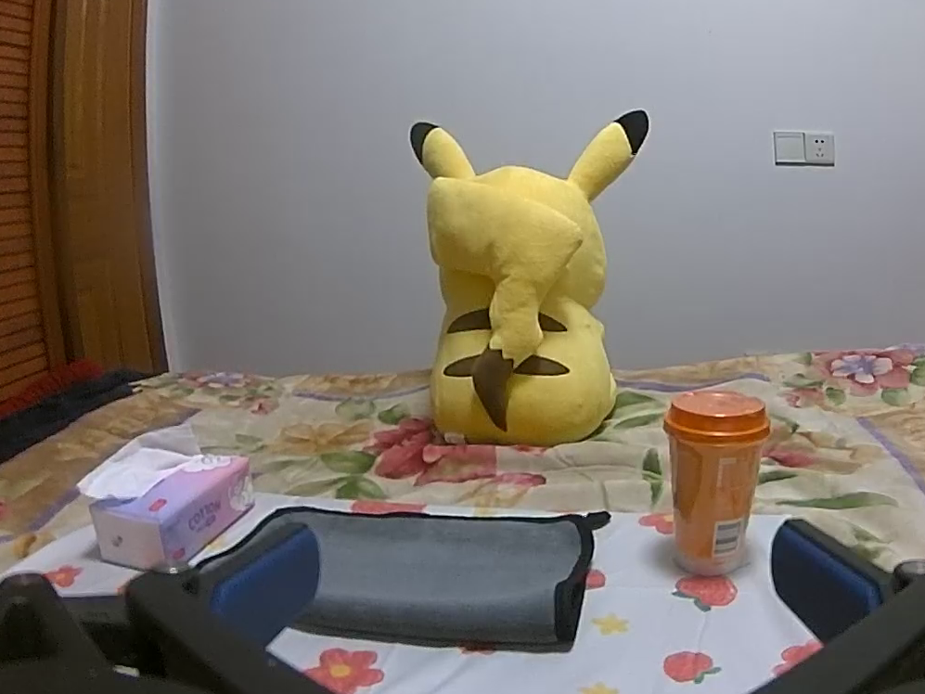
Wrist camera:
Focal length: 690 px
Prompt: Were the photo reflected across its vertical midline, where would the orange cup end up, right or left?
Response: left

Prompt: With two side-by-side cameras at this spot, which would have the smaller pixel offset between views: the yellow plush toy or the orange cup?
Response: the yellow plush toy

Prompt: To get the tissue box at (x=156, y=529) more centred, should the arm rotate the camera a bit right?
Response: no

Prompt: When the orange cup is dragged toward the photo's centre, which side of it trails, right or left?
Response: right

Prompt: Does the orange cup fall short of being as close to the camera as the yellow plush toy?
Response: no

